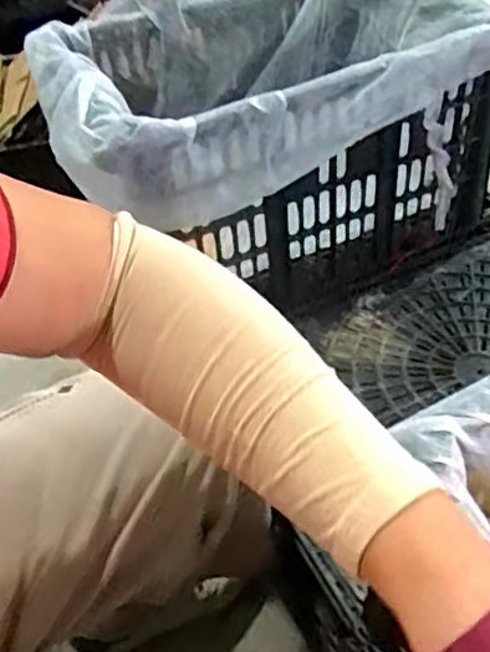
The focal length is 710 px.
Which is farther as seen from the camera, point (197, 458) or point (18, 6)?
point (18, 6)

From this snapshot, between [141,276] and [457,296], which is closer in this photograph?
[141,276]

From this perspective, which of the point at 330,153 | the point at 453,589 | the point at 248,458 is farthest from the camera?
the point at 330,153

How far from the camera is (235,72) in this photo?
108.2cm

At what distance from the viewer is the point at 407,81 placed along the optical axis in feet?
2.593

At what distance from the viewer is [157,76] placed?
1.010m

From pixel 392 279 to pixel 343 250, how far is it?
0.077 meters

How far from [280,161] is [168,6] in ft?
1.214

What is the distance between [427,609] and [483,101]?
30.99 inches

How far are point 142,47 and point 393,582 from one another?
92.2 cm

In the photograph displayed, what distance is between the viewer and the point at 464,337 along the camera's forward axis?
0.874 m

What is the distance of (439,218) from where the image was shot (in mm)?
984

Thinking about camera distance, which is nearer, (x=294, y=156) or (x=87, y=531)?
(x=87, y=531)

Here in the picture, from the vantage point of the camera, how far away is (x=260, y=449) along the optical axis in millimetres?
288

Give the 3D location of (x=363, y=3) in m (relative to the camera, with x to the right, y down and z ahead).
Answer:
(0.177, -0.480, 1.062)

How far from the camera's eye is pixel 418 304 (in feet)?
3.061

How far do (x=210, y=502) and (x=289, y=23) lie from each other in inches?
31.01

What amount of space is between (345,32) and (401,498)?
99.4 cm

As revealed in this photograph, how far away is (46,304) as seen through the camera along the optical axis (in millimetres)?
324

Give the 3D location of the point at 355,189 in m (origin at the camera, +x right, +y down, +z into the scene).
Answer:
(0.140, -0.173, 0.908)

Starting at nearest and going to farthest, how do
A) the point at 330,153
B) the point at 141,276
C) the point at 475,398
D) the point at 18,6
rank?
1. the point at 141,276
2. the point at 475,398
3. the point at 330,153
4. the point at 18,6

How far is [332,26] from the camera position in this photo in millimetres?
1104

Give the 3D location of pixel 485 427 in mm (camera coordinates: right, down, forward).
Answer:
(148, 62, 434)
